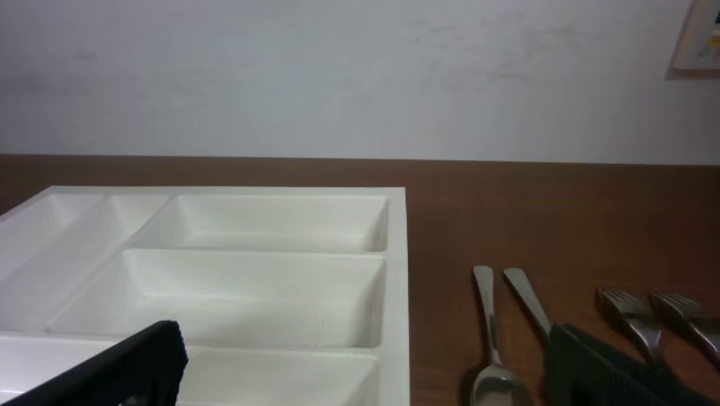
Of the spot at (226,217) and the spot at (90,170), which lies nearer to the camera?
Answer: spot at (226,217)
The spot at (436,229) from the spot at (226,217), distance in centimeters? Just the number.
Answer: 24.2
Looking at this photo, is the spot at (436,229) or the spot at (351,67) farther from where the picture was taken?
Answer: spot at (351,67)
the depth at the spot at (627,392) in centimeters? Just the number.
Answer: 6.6
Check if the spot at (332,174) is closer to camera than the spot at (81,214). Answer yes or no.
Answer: No
